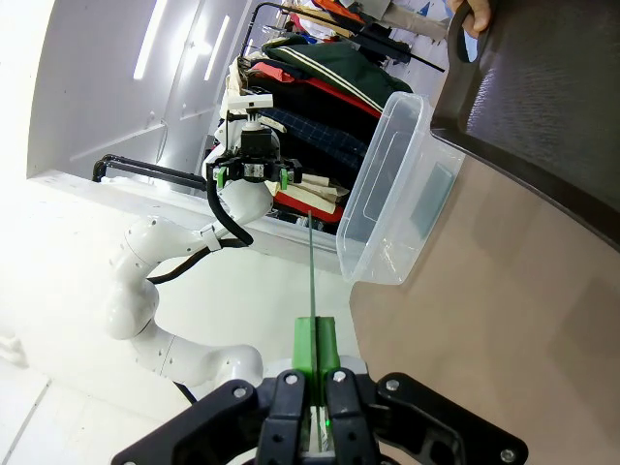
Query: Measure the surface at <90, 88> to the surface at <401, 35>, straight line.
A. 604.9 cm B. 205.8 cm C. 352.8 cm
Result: C
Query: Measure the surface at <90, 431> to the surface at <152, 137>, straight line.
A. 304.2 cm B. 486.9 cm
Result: A
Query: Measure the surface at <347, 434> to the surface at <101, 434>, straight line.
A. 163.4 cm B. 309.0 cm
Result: B
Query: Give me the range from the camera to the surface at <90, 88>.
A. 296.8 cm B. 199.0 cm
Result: B
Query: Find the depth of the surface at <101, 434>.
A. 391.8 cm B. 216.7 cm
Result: B
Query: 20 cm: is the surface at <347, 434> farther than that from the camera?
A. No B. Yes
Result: A
